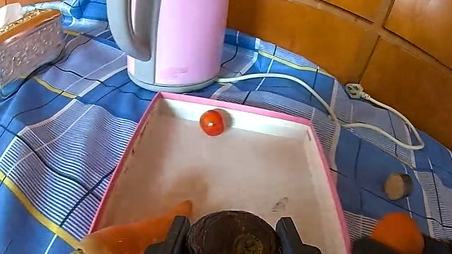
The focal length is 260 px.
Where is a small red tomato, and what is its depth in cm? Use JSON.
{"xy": [212, 123], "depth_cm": 27.3}
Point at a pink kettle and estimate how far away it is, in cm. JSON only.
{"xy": [176, 2], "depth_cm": 25.5}
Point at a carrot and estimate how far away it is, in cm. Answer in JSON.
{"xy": [126, 247], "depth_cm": 13.5}
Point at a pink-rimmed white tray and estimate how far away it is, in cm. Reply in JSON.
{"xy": [314, 140], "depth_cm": 27.7}
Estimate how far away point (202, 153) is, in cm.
26.2
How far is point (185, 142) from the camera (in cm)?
27.0
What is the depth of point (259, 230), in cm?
10.3
